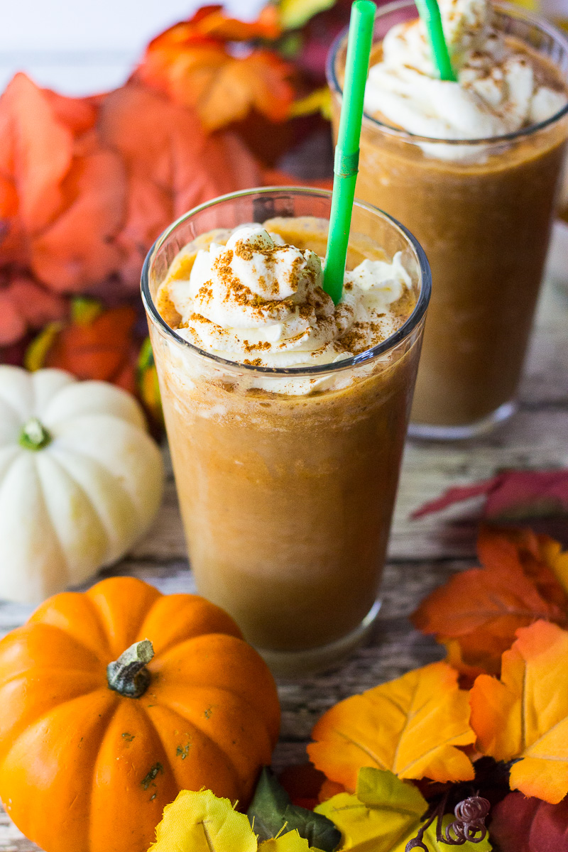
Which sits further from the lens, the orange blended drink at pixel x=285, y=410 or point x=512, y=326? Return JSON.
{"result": "point x=512, y=326"}
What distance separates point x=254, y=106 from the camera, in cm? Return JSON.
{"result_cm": 60.1}
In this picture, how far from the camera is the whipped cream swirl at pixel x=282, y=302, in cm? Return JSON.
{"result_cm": 38.6}
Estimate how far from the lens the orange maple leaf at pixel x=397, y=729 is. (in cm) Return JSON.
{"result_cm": 41.8}
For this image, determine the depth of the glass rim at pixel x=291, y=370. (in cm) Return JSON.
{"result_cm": 37.3}
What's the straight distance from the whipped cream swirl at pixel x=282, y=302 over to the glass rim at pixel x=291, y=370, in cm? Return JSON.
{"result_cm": 2.4}
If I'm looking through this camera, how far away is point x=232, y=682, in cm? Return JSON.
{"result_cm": 40.9}
